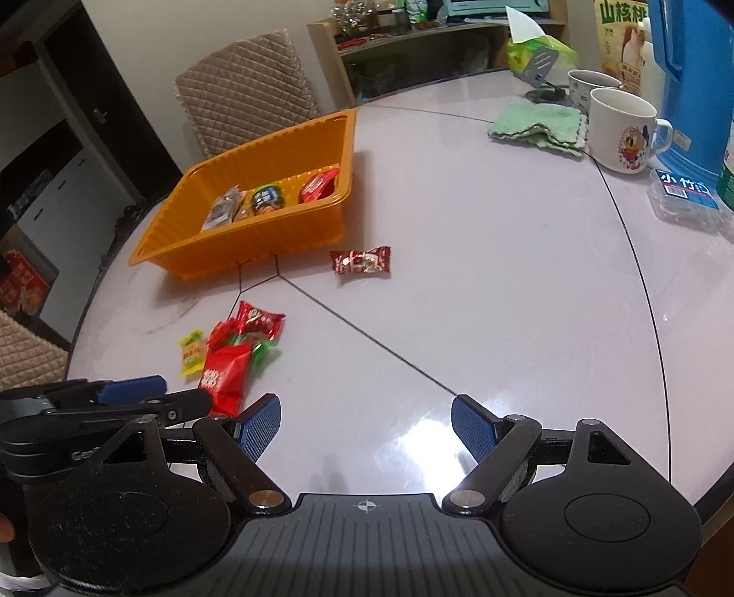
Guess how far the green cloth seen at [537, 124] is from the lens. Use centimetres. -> 33.2 centimeters
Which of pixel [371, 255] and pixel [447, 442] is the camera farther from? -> pixel [371, 255]
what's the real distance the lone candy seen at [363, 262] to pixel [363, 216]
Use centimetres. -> 8.5 centimeters
